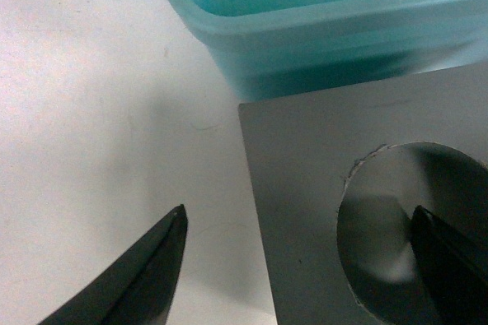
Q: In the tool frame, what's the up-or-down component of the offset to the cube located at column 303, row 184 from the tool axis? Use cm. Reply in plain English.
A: Seen from the wrist camera, the cube located at column 303, row 184 sits off the gripper axis vertically, at 1.4 cm up.
